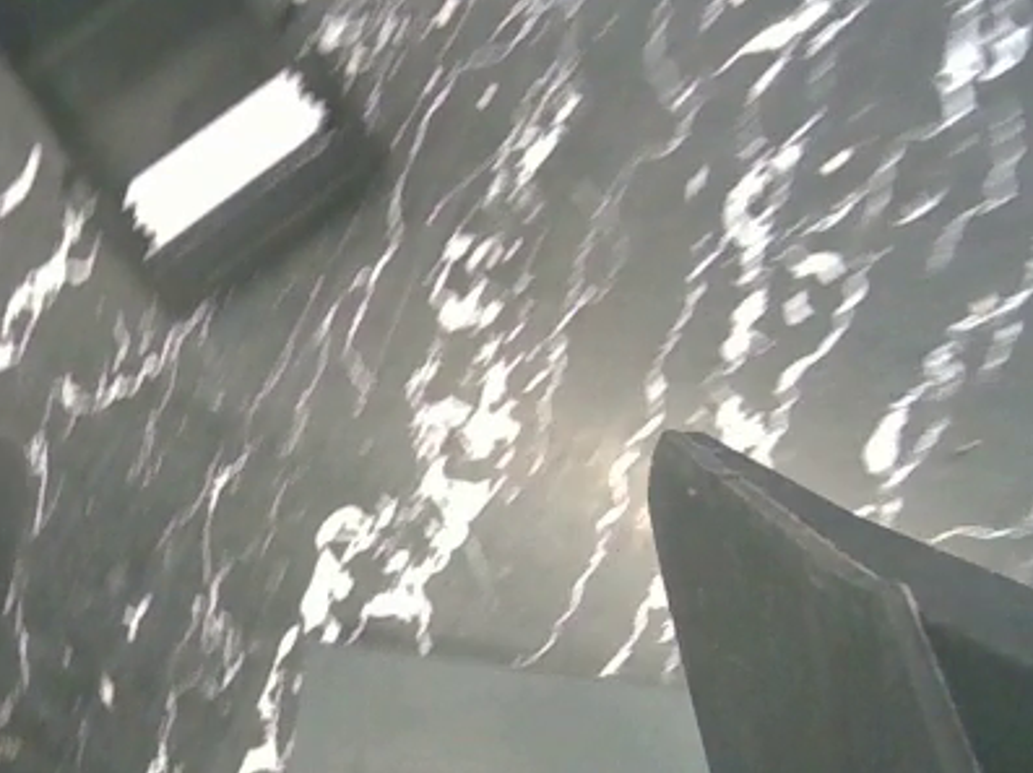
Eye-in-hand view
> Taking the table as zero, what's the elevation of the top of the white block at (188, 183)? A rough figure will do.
Approximately 6 centimetres
